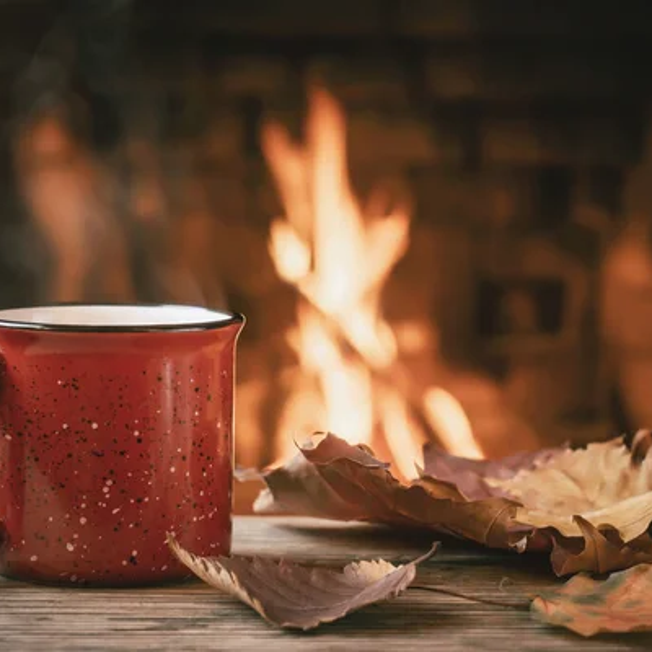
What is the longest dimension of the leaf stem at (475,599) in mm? 38 mm.
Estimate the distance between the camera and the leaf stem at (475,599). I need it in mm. 619 mm.
